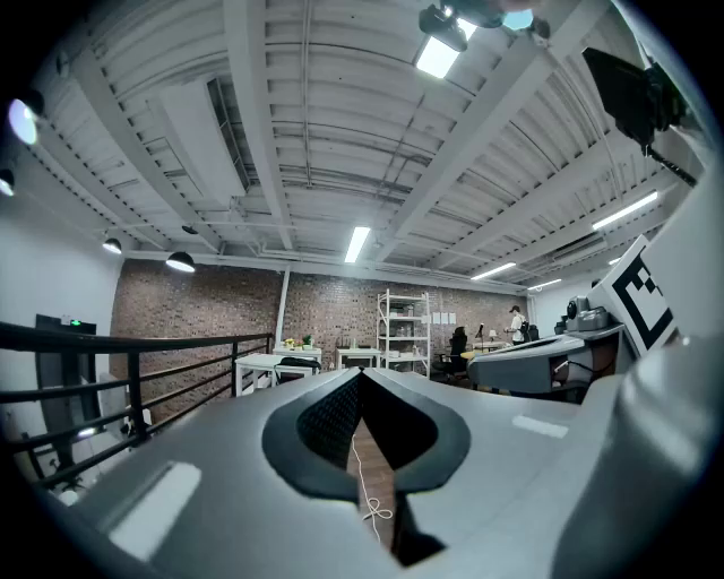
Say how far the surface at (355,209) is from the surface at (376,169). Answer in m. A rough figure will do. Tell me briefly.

Around 0.8m, point to point.

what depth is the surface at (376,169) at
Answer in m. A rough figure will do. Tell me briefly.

Roughly 1.8m.

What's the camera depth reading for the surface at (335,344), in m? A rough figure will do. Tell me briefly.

Depth: 3.5m.

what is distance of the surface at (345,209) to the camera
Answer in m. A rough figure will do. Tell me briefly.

Looks like 2.5m.

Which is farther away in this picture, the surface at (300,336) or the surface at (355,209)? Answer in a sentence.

That would be the surface at (300,336).

